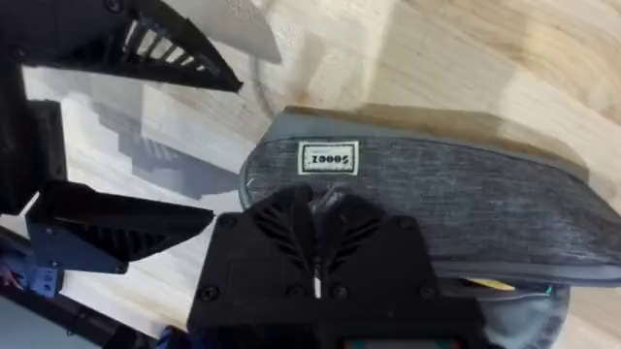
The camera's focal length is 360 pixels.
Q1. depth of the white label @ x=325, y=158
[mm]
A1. approximately 219 millimeters

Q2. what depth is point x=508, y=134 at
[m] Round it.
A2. approximately 0.23 meters

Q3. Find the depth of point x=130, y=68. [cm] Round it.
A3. approximately 16 centimeters

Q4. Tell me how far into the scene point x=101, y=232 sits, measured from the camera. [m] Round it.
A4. approximately 0.21 meters

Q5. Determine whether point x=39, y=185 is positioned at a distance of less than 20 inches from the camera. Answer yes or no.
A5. yes

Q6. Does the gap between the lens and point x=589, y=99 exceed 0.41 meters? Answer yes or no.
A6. no

